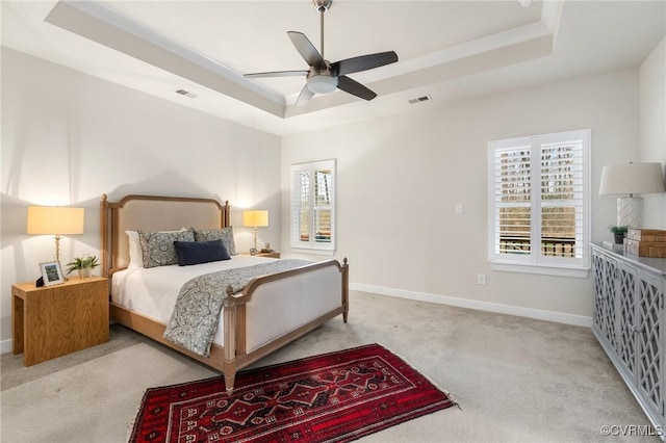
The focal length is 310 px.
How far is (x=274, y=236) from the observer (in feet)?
19.3

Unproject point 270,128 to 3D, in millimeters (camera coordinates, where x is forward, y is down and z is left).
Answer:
(5383, -1599, 1081)

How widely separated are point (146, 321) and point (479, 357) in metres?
3.03

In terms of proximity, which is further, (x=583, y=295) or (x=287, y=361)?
(x=583, y=295)

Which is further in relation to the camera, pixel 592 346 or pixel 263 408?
pixel 592 346

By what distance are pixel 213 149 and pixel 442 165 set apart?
11.0ft

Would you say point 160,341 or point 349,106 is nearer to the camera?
point 160,341

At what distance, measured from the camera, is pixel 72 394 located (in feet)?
7.15

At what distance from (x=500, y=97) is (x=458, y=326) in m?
2.83

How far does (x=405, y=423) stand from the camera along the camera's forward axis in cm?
187

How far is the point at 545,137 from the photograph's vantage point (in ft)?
11.9

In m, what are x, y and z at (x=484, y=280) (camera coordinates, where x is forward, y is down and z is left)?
(4.02, 0.75, -1.94)

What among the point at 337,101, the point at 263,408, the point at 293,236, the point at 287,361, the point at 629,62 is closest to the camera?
the point at 263,408

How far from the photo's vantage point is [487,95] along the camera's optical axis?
13.0 feet

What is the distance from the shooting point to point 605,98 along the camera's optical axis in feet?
11.0

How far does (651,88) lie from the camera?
2898 mm

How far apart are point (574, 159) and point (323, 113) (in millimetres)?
3199

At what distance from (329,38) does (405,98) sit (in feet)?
4.22

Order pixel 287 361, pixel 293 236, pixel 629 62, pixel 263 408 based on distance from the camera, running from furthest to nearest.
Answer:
pixel 293 236, pixel 629 62, pixel 287 361, pixel 263 408

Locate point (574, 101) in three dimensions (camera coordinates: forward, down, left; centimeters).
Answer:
(348, -134, -269)

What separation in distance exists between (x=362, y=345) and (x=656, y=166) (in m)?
2.81

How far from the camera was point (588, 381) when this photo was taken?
2.31 m

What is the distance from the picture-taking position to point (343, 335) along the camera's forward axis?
127 inches
